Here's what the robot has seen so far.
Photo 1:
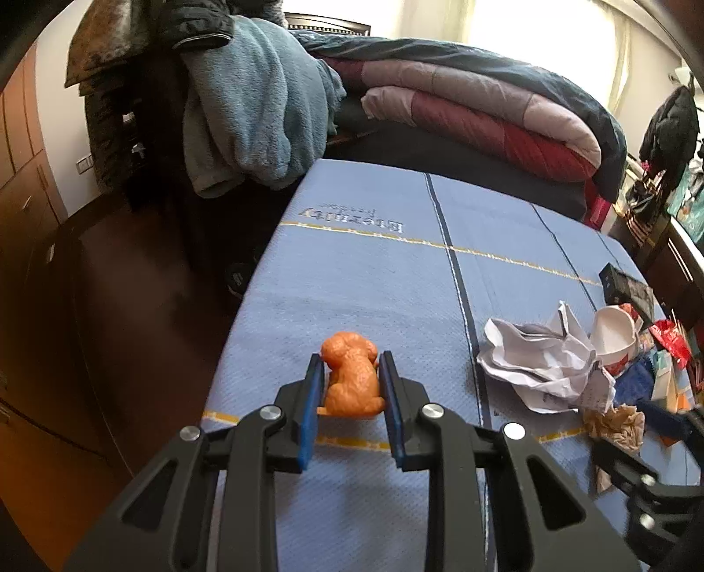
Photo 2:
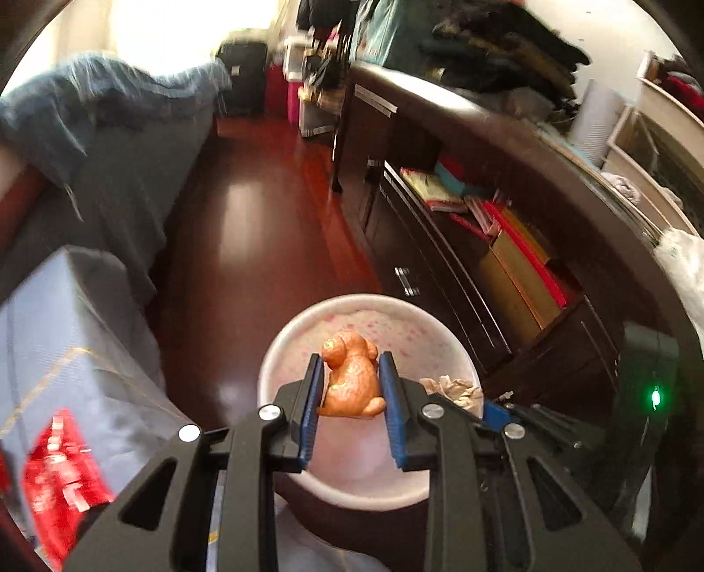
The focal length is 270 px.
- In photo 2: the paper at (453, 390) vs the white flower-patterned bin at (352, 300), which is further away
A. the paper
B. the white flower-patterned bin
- B
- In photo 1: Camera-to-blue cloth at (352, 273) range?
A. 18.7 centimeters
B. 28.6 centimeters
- A
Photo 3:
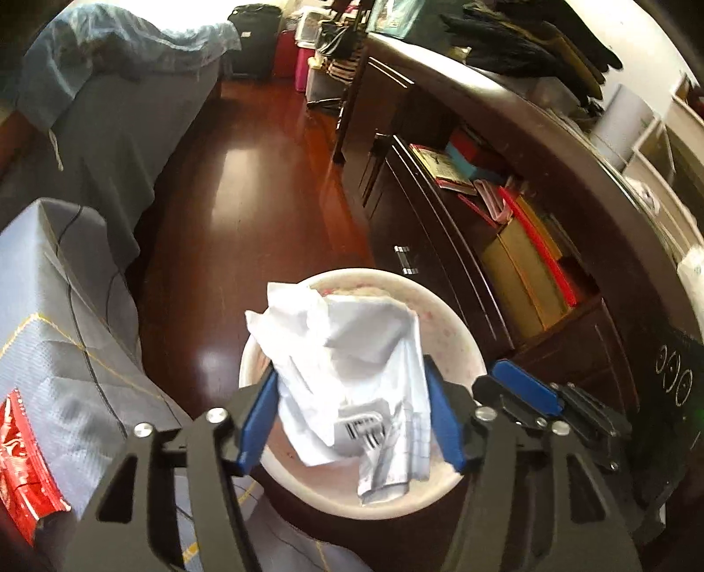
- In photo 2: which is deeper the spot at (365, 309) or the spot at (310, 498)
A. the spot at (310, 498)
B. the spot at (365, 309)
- A
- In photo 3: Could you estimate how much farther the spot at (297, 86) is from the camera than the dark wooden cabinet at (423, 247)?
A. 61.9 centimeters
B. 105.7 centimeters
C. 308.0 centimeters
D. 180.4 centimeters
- B
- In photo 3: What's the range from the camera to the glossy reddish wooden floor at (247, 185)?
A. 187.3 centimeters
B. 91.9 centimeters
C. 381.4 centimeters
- B
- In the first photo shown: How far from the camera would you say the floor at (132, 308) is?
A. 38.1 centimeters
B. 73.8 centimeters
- B
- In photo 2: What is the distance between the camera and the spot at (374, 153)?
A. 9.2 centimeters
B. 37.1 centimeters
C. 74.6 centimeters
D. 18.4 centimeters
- C
